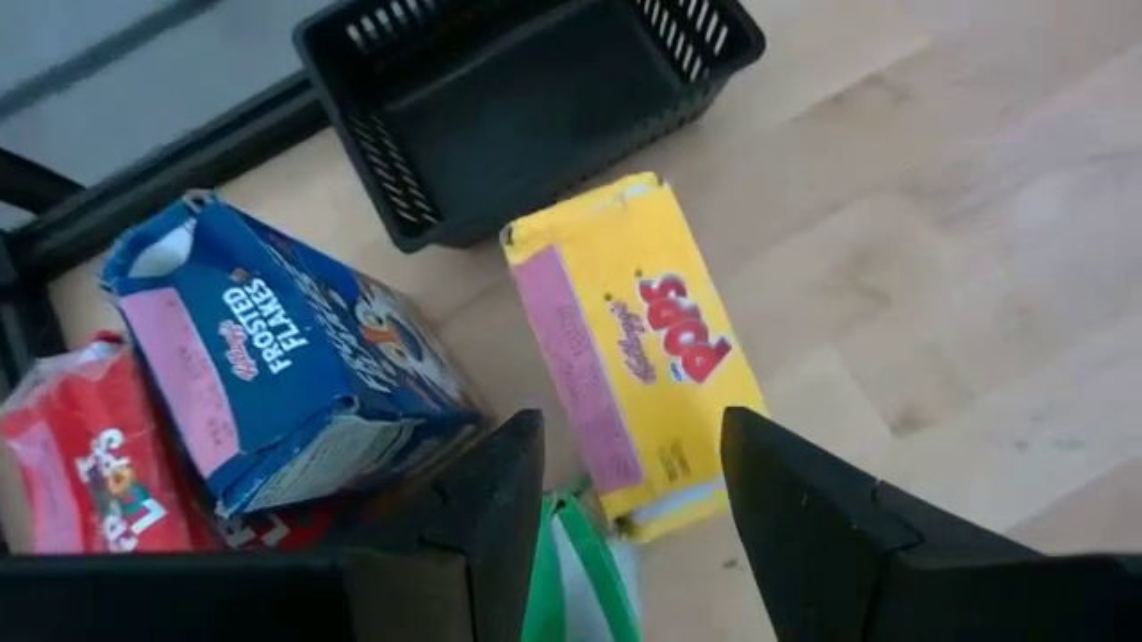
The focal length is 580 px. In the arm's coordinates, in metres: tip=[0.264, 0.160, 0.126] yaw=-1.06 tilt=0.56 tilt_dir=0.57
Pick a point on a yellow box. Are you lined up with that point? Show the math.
Yellow box: pixel (639, 348)
Going straight down, the gripper lands at: (627, 429)
Gap right in the image ≈ 0.003 m
Gap up in the image ≈ 0.016 m
Image right, in the arm's axes = (cos(yaw), sin(yaw)) = (cos(-1.06), sin(-1.06)) = (0.489, -0.872)
Image up, in the arm's axes = (-sin(yaw), cos(yaw)) = (0.872, 0.489)
Move = gap right × image right + gap up × image up = 0.003 × (0.489, -0.872) + 0.016 × (0.872, 0.489) = (0.015, 0.005) m
New position = tip + move = (0.264, 0.160) + (0.015, 0.005) = (0.279, 0.165) m
Distance to move = √(0.015² + 0.005²) = 0.016 m
Lined up (within 0.02 m)? 0.016 < 0.02, so yes
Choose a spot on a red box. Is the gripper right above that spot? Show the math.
Red box: pixel (72, 468)
Going straight down, the gripper lands at: (627, 429)
Gap right in the image ≈ -0.130 m
Gap up in the image ≈ -0.009 m
Image right, in the arm's axes = (cos(yaw), sin(yaw)) = (cos(-1.06), sin(-1.06)) = (0.489, -0.872)
Image up, in the arm's axes = (-sin(yaw), cos(yaw)) = (0.872, 0.489)
Move = gap right × image right + gap up × image up = -0.130 × (0.489, -0.872) + (-0.009) × (0.872, 0.489) = (-0.071, 0.109) m
New position = tip + move = (0.264, 0.160) + (-0.071, 0.109) = (0.193, 0.269) m
Distance to move = √((-0.071)² + 0.109²) = 0.130 m
Lined up (within 0.02 m)? 0.130 ≥ 0.02, so no
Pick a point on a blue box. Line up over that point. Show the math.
Blue box: pixel (268, 368)
Going straight down, the gripper lands at: (627, 429)
Gap right in the image ≈ -0.083 m
Gap up in the image ≈ 0.014 m
Image right, in the arm's axes = (cos(yaw), sin(yaw)) = (cos(-1.06), sin(-1.06)) = (0.489, -0.872)
Image up, in the arm's axes = (-sin(yaw), cos(yaw)) = (0.872, 0.489)
Move = gap right × image right + gap up × image up = -0.083 × (0.489, -0.872) + 0.014 × (0.872, 0.489) = (-0.028, 0.079) m
New position = tip + move = (0.264, 0.160) + (-0.028, 0.079) = (0.236, 0.239) m
Distance to move = √((-0.028)² + 0.079²) = 0.084 m
Already lined up (within 0.02 m)? 0.084 ≥ 0.02, so no
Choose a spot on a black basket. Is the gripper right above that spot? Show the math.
Black basket: pixel (536, 90)
Going straight down, the gripper lands at: (627, 429)
Gap right in the image ≈ -0.034 m
Gap up in the image ≈ 0.161 m
Image right, in the arm's axes = (cos(yaw), sin(yaw)) = (cos(-1.06), sin(-1.06)) = (0.489, -0.872)
Image up, in the arm's axes = (-sin(yaw), cos(yaw)) = (0.872, 0.489)
Move = gap right × image right + gap up × image up = -0.034 × (0.489, -0.872) + 0.161 × (0.872, 0.489) = (0.124, 0.108) m
New position = tip + move = (0.264, 0.160) + (0.124, 0.108) = (0.388, 0.268) m
Distance to move = √(0.124² + 0.108²) = 0.164 m
Lined up (within 0.02 m)? 0.164 ≥ 0.02, so no
